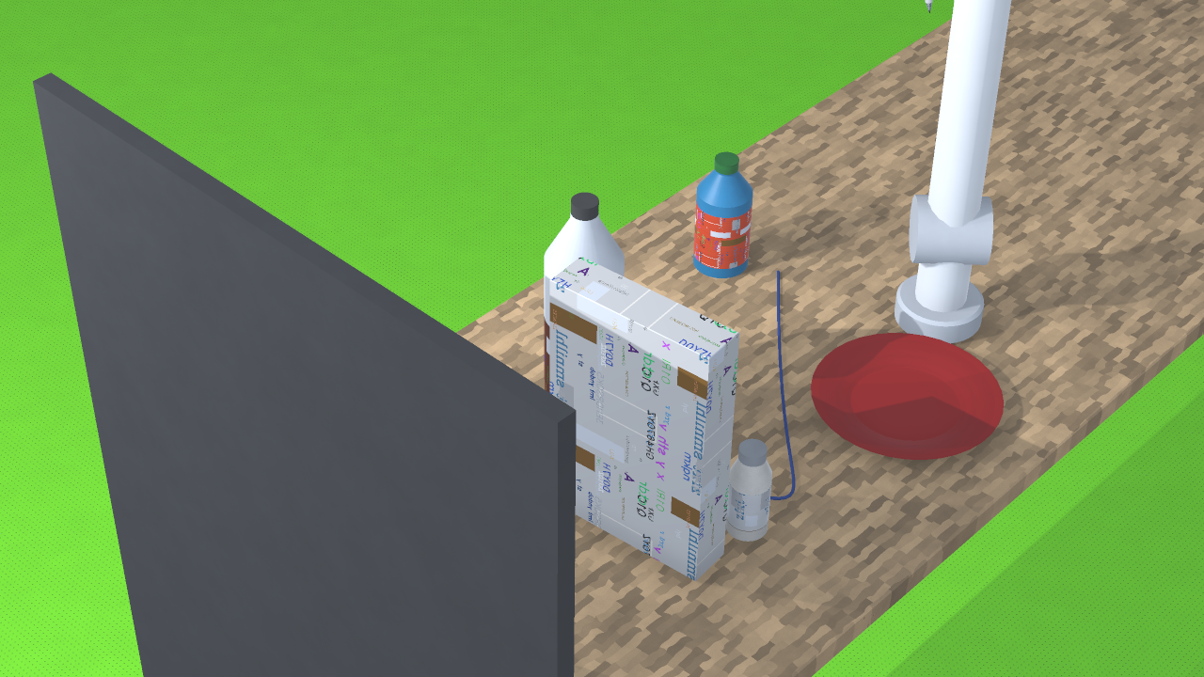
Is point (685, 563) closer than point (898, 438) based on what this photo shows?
Yes

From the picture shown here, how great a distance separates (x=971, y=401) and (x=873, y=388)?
11.4 centimetres

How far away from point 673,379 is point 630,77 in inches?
103.27

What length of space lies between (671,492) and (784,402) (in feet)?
1.04

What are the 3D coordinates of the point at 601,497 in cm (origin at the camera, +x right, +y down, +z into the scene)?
(-0.1, 17.2, 230.2)

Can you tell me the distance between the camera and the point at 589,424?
88.50 inches

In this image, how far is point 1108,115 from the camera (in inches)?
116.88

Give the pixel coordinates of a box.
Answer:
[645,413]

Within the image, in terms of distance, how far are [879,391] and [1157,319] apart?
1.267ft

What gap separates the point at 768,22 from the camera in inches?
191.31

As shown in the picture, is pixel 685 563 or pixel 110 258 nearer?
pixel 110 258

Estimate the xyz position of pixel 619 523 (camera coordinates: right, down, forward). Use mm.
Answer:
(19, 200, 2305)

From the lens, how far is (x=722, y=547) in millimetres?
2295

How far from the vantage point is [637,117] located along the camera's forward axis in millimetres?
4556

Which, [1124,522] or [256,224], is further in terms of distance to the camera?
[1124,522]

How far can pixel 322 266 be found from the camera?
5.686 feet

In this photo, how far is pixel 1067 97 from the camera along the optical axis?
300.2 centimetres

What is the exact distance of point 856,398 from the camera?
8.196 ft
